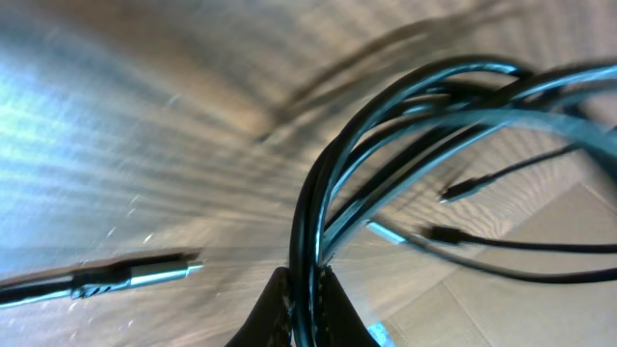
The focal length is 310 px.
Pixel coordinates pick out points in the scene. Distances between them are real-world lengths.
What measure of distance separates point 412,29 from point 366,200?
9.1 centimetres

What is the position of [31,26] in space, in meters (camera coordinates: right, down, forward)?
(-0.046, -0.024, 0.051)

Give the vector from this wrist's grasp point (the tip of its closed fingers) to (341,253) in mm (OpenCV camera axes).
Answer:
(24, 22, 125)

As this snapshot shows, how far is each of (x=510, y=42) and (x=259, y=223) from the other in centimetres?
12.8

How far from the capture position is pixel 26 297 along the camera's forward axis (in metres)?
0.097

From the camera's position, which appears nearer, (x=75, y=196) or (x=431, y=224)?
(x=75, y=196)

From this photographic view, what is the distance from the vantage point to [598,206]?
2.195 ft

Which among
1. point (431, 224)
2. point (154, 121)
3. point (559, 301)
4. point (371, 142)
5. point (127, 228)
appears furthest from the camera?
point (559, 301)

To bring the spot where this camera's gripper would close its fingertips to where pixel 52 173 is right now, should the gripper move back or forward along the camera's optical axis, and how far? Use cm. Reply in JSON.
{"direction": "back", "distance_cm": 2.3}

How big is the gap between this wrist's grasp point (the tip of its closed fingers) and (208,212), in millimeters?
44

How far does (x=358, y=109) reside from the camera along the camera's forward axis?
0.363 ft

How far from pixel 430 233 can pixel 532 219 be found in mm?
589

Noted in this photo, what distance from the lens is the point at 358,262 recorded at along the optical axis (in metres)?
0.260

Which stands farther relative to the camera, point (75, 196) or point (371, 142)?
point (371, 142)

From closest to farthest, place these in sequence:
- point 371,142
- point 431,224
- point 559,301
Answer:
point 371,142 → point 431,224 → point 559,301

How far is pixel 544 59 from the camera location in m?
0.153

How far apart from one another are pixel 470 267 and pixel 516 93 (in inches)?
31.03

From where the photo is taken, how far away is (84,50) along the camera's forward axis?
0.057 meters

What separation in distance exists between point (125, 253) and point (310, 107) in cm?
8.0

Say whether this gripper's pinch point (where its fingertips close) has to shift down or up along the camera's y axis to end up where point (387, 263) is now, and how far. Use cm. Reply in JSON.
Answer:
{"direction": "down", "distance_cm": 5.7}

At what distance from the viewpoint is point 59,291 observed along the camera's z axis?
10.3 centimetres

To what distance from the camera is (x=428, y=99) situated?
11.9 centimetres

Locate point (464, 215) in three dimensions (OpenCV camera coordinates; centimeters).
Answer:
(16.0, 4.3, 32.3)

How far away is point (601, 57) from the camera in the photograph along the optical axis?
0.614 ft

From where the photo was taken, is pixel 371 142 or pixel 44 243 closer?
pixel 44 243

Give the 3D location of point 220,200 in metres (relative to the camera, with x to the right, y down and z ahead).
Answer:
(-0.032, 0.009, 0.111)

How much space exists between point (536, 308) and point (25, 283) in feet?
2.919
